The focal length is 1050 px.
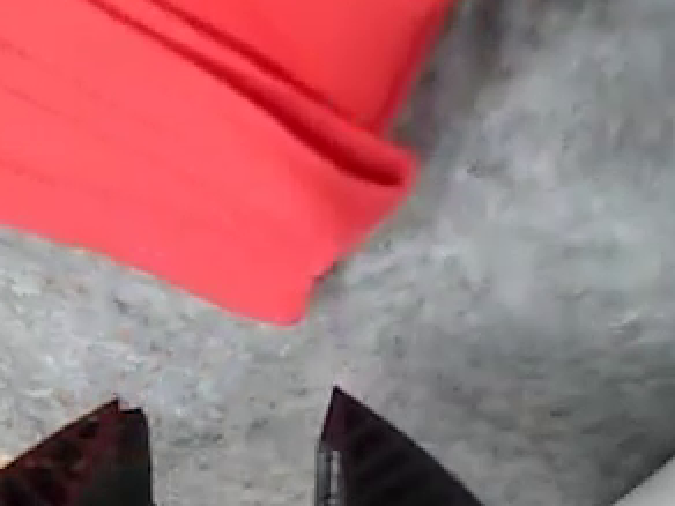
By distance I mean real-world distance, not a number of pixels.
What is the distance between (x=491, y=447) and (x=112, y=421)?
0.256ft

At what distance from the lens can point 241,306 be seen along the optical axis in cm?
15.8

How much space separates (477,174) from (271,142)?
0.033 metres

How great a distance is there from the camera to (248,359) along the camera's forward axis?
175 mm

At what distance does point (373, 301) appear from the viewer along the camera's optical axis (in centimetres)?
16.5

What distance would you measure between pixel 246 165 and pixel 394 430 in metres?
0.037

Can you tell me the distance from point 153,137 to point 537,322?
67mm

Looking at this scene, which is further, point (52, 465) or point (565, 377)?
point (565, 377)

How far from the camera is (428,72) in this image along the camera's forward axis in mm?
139

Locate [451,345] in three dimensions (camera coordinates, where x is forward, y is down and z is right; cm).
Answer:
(17.0, 1.5, 1.8)

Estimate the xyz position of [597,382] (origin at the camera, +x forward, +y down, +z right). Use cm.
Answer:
(17.3, 2.1, 4.0)

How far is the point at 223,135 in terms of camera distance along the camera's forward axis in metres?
0.130

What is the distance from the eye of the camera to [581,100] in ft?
0.458

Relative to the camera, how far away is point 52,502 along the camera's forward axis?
11.4 cm

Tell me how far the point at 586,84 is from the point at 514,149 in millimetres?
12

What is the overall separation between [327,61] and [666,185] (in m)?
0.051

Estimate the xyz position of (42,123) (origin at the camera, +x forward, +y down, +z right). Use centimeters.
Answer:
(13.4, -1.7, -3.8)

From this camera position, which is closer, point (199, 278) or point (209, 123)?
point (209, 123)

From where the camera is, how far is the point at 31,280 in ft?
0.557

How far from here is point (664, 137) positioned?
5.59 inches

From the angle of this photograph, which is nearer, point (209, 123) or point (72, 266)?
point (209, 123)
